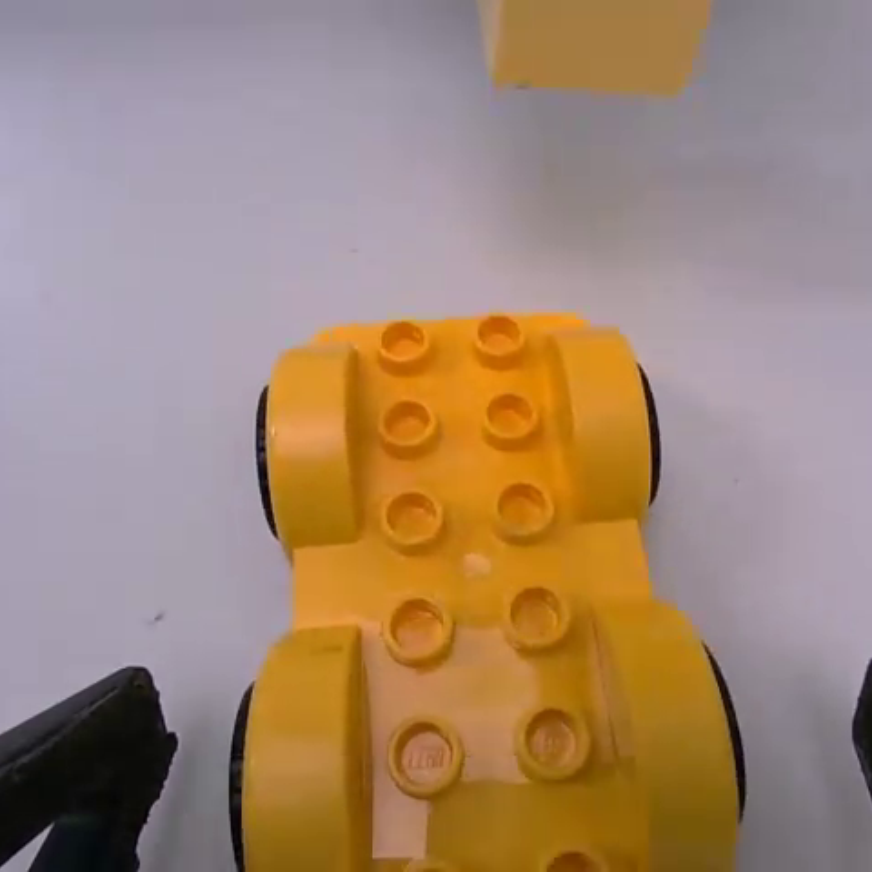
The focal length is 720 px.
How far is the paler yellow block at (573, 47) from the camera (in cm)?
11.5
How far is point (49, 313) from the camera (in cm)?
14.8
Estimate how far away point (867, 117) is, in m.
0.192
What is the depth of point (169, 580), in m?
0.120
